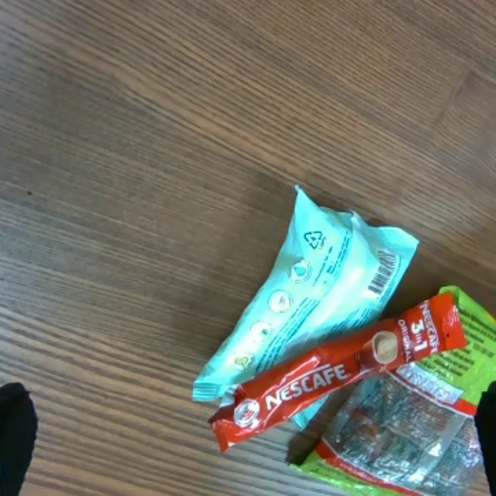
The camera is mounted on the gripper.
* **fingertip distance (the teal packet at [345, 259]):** 141 millimetres
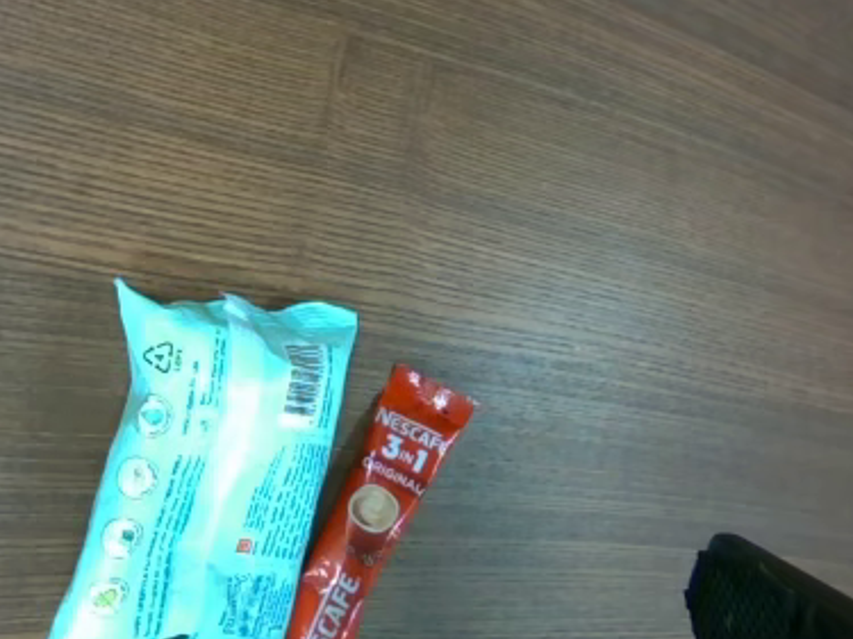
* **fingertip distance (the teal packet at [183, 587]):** 151 millimetres
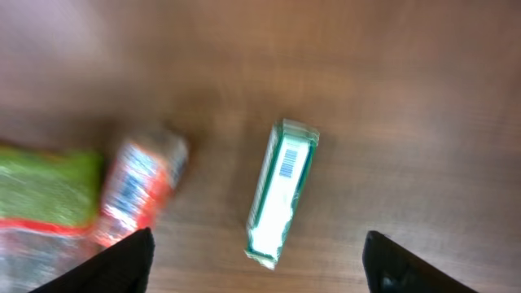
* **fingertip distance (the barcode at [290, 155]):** 83 millimetres
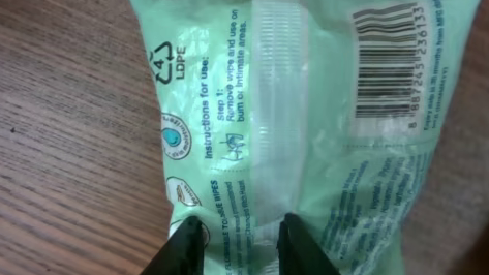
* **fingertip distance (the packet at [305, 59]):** 53 millimetres
